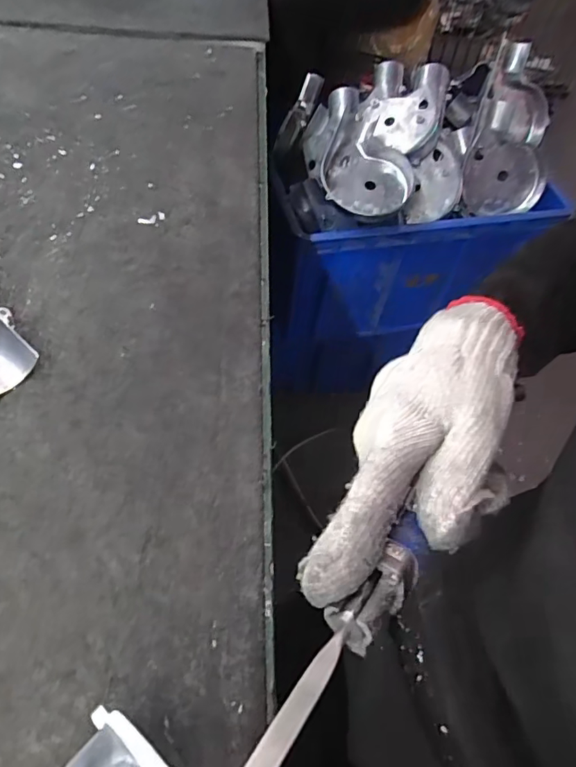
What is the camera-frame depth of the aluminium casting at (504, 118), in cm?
93.6
